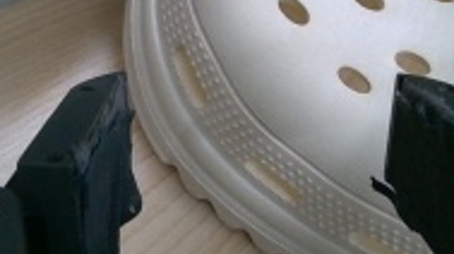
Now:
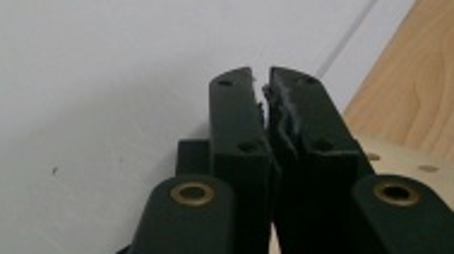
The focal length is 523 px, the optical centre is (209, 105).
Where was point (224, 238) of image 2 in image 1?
on the gripper
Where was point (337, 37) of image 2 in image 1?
out of view
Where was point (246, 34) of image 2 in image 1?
out of view
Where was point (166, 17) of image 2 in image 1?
out of view
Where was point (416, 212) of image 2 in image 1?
on the gripper
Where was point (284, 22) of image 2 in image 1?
out of view
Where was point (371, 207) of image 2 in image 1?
on the gripper
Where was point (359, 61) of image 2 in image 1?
out of view
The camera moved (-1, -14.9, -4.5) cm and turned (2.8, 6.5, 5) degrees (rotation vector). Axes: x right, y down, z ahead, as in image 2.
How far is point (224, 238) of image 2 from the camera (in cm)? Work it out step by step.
Match in image 1: it moves with the camera, so can't triangulate
Estimated depth: about 6.3 cm
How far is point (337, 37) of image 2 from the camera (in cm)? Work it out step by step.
Match in image 1: out of view, so can't triangulate
Estimated depth: about 13.7 cm
